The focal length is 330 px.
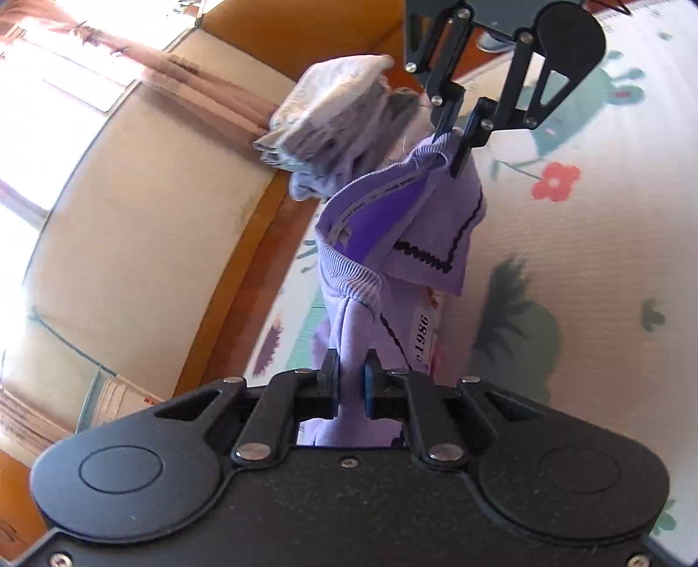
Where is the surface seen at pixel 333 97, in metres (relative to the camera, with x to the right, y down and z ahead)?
(-0.026, -0.286, 0.449)

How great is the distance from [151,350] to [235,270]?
0.546m

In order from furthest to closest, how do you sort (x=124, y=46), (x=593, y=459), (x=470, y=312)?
(x=124, y=46), (x=470, y=312), (x=593, y=459)

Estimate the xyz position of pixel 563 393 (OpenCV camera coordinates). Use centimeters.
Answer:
(15.5, 8.2, 19.0)

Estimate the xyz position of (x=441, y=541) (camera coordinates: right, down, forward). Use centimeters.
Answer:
(1.4, 4.0, 3.7)

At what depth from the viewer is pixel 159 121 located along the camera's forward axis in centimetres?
124.5

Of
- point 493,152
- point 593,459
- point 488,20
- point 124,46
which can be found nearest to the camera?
point 593,459

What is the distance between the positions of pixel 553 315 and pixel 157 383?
4.917 ft

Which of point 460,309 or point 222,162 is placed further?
point 222,162

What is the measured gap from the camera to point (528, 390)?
219 mm

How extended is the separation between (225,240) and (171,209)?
11.71 inches

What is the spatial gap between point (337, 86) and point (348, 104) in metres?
0.039

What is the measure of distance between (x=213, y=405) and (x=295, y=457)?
0.030m

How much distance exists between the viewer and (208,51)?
1.326 metres

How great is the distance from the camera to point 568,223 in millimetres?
248

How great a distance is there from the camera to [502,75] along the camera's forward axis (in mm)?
444

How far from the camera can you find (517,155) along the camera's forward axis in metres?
0.348

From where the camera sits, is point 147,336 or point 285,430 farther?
point 147,336

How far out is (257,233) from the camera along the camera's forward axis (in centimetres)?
148.6

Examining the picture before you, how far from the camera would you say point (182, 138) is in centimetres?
130.7

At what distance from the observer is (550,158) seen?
29.9cm

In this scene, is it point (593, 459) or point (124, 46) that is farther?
point (124, 46)

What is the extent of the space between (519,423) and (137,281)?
1.505 m
